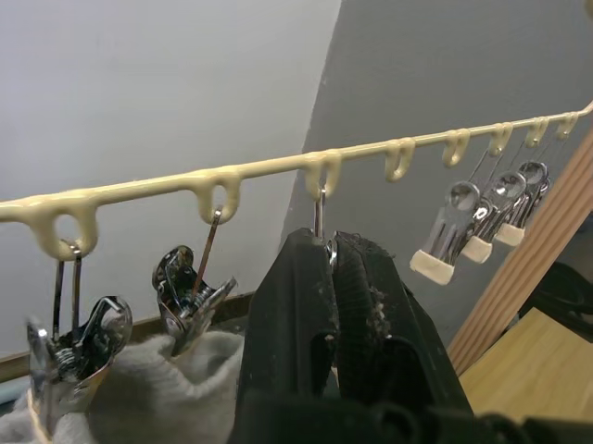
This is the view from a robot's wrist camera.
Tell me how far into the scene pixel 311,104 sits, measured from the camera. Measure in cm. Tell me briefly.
The photo places pixel 311,104 at a depth of 98.6 centimetres.
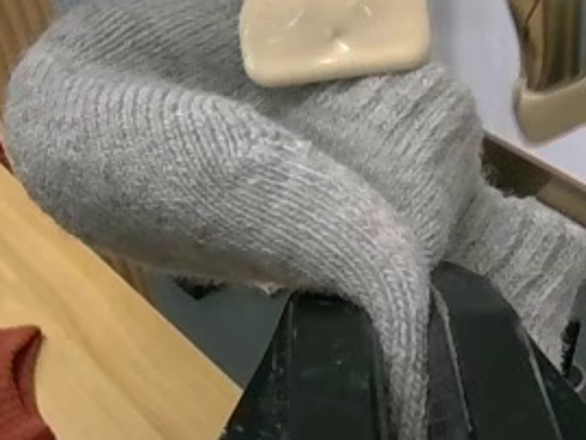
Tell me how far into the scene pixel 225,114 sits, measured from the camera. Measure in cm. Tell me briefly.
The photo places pixel 225,114 at a depth of 9.1 centimetres.
